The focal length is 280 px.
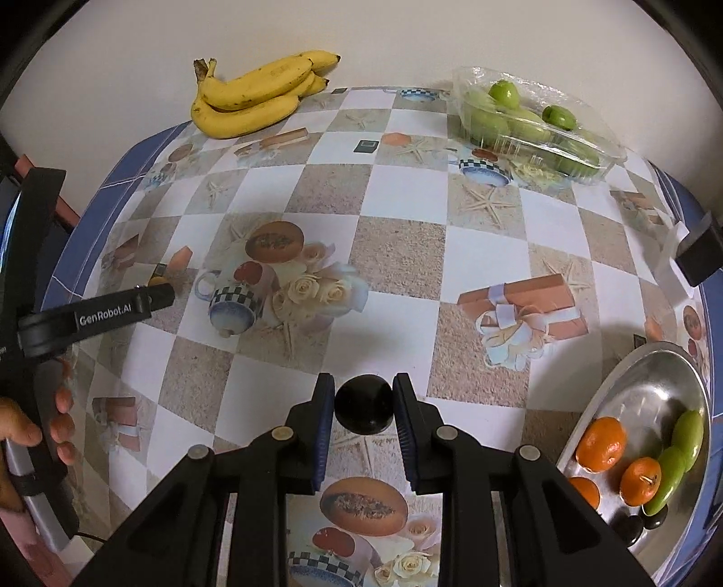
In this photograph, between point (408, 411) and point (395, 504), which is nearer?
point (408, 411)

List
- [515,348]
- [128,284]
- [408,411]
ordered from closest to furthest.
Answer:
[408,411] < [515,348] < [128,284]

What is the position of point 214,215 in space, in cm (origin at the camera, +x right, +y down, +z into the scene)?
(-14.5, -9.5, 23.7)

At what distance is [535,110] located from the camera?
0.727 feet

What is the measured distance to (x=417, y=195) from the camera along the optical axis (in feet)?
0.686

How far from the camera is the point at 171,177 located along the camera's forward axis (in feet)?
0.944

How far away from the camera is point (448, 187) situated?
0.209 m

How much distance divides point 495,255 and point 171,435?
285 mm

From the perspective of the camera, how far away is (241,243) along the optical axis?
218 millimetres

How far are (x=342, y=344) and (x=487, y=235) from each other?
5.27 inches

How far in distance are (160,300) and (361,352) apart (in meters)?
0.156

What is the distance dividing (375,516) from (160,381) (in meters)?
0.195

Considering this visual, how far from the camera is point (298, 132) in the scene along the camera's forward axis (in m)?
0.272

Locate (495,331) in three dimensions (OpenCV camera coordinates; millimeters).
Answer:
(88, 13, 165)

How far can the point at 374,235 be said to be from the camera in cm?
20.1

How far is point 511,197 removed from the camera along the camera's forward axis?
199mm

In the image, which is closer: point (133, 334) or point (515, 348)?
point (515, 348)

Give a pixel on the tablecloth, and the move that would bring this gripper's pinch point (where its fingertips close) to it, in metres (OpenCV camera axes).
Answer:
(407, 253), offset (0.032, -0.077, 0.063)
